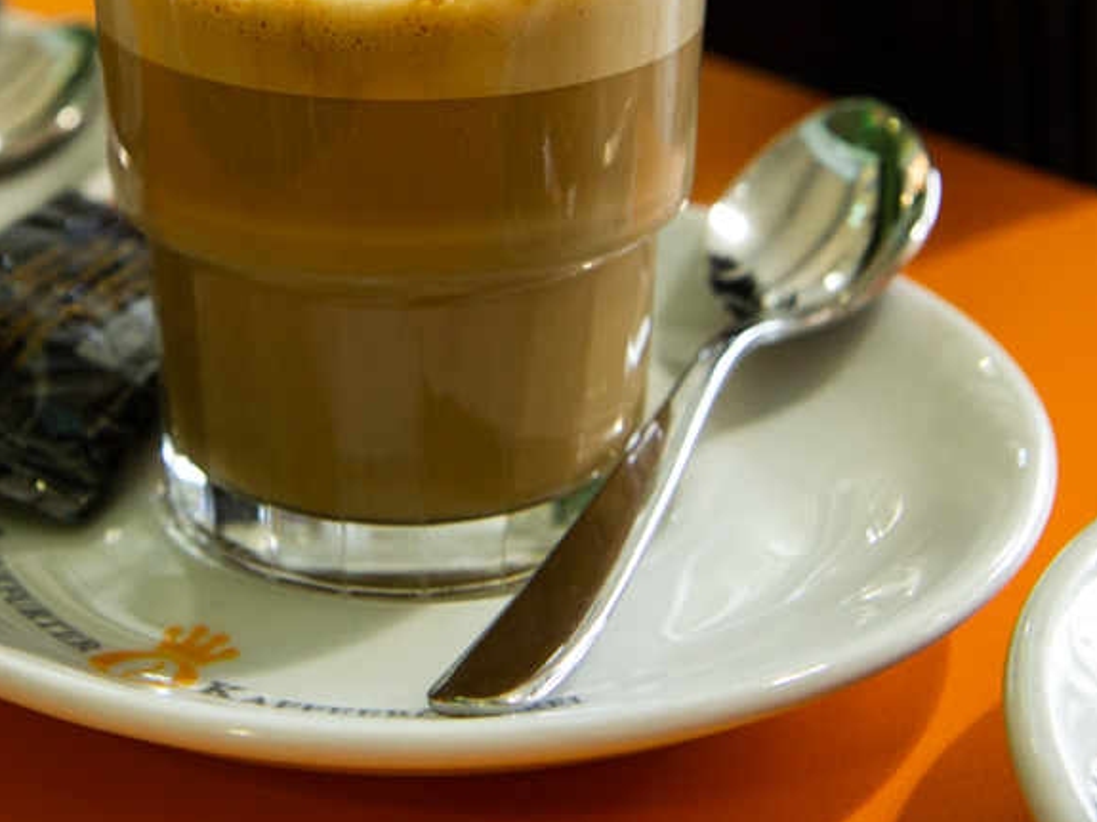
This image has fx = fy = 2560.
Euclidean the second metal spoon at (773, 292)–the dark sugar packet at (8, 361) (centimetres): 10
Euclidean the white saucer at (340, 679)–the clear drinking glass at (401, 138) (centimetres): 6
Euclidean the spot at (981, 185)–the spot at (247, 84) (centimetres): 15
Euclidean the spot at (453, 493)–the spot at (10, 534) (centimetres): 5
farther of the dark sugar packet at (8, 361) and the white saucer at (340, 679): dark sugar packet
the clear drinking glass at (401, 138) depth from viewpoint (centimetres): 26
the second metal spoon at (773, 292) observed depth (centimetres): 32
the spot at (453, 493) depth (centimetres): 28
